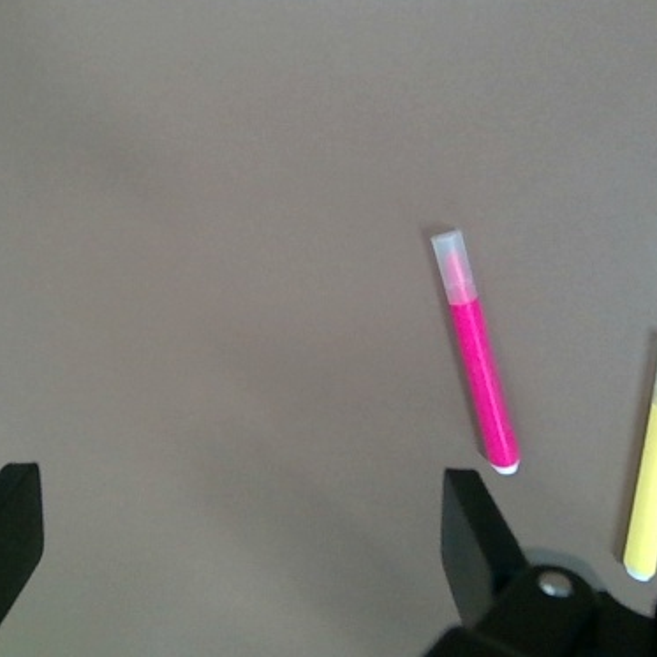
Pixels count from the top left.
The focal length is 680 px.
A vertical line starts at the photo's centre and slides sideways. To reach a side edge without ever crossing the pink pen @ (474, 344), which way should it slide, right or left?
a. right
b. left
b.

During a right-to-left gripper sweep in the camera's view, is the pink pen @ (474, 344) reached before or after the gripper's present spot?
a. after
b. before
b.

